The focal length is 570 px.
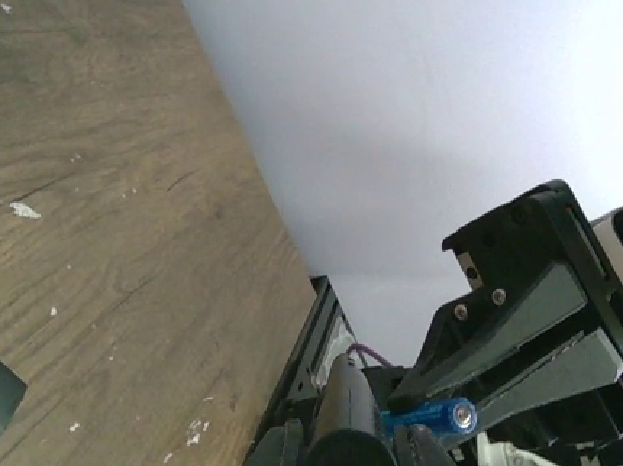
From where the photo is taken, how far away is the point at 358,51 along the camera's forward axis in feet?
2.501

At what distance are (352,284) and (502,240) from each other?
664mm

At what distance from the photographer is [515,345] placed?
0.610 feet

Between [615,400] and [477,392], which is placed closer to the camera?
[477,392]

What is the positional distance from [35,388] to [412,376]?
0.267 metres

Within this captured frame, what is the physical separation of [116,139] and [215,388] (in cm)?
24.4

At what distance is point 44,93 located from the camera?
1.487ft

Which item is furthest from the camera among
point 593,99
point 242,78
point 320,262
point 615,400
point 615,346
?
point 320,262

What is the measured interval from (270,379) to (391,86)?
0.418m

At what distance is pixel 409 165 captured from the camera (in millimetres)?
806

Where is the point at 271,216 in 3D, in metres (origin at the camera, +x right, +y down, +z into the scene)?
(-0.053, -0.022, 0.782)

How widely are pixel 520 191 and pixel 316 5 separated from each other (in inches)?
14.80

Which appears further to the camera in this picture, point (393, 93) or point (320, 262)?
point (320, 262)

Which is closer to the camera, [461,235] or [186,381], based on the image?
[461,235]

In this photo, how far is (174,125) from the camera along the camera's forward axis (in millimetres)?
621

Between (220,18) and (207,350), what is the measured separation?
1.531 ft

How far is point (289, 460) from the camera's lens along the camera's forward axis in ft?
0.257

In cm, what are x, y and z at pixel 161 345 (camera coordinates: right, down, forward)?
(-12.6, 9.5, 48.3)

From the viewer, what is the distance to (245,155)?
0.768 meters

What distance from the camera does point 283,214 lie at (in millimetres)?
868

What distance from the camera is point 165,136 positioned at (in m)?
0.598

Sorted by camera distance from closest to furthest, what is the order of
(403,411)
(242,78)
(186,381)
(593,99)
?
(403,411), (186,381), (593,99), (242,78)

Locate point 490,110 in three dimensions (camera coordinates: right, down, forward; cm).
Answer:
(24.1, -16.4, 75.5)
